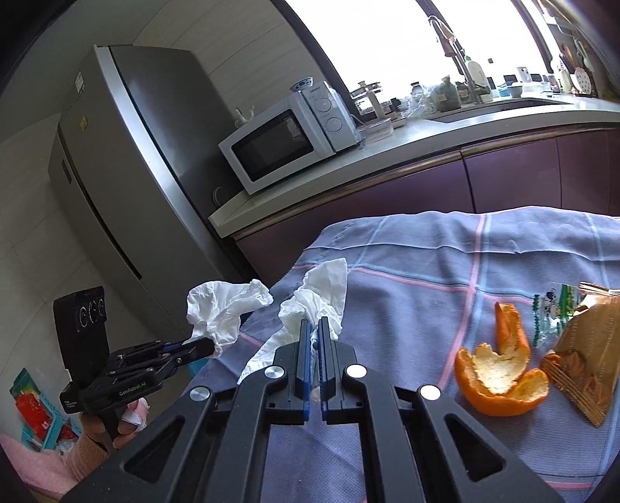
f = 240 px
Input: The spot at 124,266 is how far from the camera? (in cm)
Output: About 89.4 centimeters.
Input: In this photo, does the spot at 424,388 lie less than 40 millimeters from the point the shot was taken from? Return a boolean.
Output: False
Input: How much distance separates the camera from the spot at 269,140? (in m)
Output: About 0.736 meters.
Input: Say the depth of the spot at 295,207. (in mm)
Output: About 652 millimeters.
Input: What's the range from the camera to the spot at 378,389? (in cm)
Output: About 6.9 centimeters.
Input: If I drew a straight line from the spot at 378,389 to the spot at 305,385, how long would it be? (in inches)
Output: About 1.0 inches.
